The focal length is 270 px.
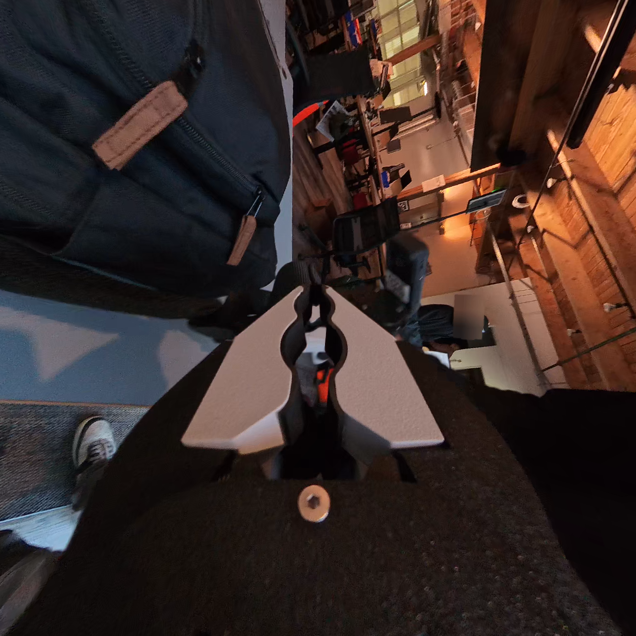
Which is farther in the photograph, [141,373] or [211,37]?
[141,373]

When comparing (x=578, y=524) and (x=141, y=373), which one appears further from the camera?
(x=141, y=373)

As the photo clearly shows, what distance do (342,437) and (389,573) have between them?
0.032 m

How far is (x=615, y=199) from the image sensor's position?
130.92 inches

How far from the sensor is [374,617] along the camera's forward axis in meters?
0.038

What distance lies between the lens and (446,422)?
0.069 meters

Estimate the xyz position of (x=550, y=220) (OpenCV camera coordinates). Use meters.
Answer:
(4.061, -1.702, 4.670)

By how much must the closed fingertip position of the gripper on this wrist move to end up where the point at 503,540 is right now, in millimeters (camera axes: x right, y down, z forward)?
(31, 52, -107)

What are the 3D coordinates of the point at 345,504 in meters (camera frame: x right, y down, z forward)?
(0.005, 0.035, 0.050)

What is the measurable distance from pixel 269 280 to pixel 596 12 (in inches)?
204.44

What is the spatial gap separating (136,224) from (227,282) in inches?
4.38

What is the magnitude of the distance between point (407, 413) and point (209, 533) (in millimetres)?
51

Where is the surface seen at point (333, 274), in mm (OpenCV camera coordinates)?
(177, -497, 3068)

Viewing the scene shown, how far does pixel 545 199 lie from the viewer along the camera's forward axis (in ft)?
15.796

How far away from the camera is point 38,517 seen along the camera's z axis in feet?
2.332

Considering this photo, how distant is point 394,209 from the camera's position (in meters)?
2.421

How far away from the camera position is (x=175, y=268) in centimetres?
24.5

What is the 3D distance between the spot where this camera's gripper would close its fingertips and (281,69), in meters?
1.171

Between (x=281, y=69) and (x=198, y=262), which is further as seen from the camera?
(x=281, y=69)

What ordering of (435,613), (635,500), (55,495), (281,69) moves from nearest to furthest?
(435,613), (635,500), (55,495), (281,69)

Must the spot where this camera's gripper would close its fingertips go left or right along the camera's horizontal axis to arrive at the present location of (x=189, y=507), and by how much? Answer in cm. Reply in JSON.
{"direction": "left", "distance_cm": 2.4}

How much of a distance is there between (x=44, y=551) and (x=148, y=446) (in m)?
0.802

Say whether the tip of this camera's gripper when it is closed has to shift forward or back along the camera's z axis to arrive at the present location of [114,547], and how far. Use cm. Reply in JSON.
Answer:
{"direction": "back", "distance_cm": 10.7}

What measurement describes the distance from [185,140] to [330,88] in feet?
5.698

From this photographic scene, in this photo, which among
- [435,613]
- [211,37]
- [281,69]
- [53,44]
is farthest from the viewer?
[281,69]

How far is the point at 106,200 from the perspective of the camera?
0.182 m

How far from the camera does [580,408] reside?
298 millimetres
